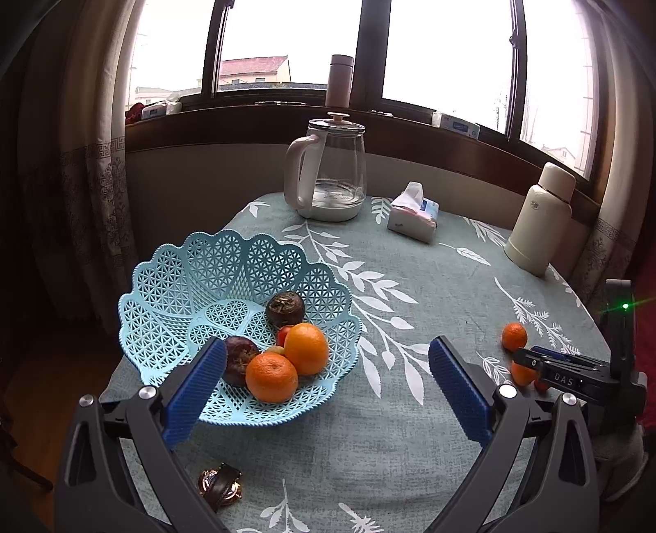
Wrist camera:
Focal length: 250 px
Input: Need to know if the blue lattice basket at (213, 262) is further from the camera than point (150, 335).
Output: yep
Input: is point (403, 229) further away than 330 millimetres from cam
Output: yep
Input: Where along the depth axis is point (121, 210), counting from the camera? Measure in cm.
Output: 65
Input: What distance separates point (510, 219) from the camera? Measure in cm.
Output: 65
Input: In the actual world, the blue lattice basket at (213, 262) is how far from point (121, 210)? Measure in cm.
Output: 72
